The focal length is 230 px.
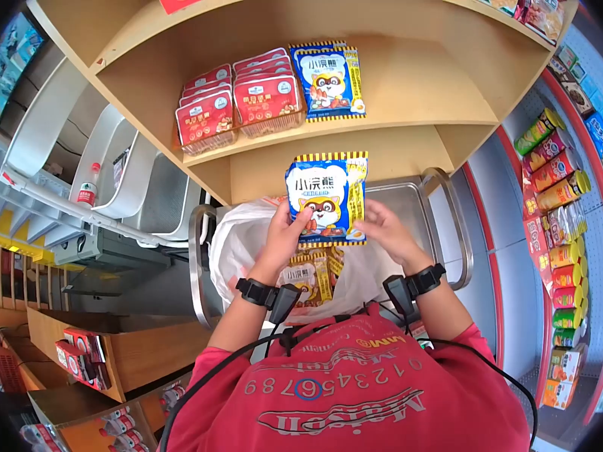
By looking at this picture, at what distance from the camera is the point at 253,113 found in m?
0.421

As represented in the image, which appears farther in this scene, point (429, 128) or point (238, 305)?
point (429, 128)

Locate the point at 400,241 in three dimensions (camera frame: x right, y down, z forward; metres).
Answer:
(0.153, 0.025, 0.337)

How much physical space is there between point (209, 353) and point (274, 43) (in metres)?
0.773

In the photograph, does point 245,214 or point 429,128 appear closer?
point 245,214

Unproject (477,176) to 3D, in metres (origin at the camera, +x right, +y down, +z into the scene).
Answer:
(0.786, -0.219, 0.800)

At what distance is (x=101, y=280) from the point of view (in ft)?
3.488

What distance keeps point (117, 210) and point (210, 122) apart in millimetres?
294

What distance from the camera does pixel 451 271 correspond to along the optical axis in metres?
1.119

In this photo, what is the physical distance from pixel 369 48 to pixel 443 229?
3.450ft

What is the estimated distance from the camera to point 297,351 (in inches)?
11.00

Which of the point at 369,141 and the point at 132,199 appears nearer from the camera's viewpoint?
the point at 132,199

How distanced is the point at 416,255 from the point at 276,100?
0.396 meters

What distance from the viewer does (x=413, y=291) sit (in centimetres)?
33.5

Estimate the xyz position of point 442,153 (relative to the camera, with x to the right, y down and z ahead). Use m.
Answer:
(0.539, -0.276, 0.734)

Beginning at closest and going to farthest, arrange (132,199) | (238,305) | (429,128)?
(238,305), (132,199), (429,128)

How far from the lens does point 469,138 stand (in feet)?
2.269

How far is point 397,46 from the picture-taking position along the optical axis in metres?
0.511

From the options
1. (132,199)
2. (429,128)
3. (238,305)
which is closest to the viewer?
(238,305)

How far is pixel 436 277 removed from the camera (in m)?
0.314

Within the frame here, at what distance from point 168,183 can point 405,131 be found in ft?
3.135

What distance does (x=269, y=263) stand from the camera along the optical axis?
1.160 feet

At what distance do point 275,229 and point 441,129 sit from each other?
31.67 inches
